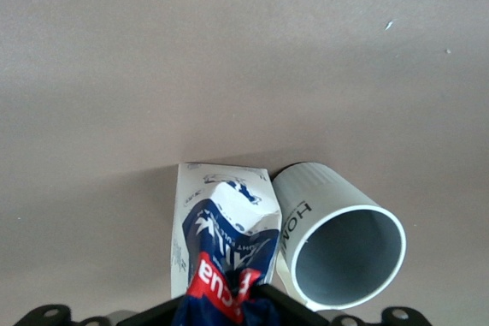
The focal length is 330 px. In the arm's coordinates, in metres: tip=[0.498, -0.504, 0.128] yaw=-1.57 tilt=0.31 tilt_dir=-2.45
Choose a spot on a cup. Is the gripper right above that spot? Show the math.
Cup: at (318, 275)
Spot straight below the gripper: (212, 198)
Error right in the picture ≈ 0.075 m
Error up in the picture ≈ -0.047 m
Picture right, in the arm's axes = (cos(yaw), sin(yaw)) = (cos(-1.57), sin(-1.57)) = (0.001, -1.000)
Picture up, in the arm's axes = (-sin(yaw), cos(yaw)) = (1.000, 0.001)
Move = error right * picture right + error up * picture up = 0.075 * (0.001, -1.000) + (-0.047) * (1.000, 0.001) = (-0.047, -0.075) m
Goal = tip + move = (0.498, -0.504) + (-0.047, -0.075) = (0.451, -0.579) m
Distance to move = sqrt((-0.047)^2 + (-0.075)^2) = 0.089 m
Lined up (within 0.02 m)? 0.089 >= 0.02, so no
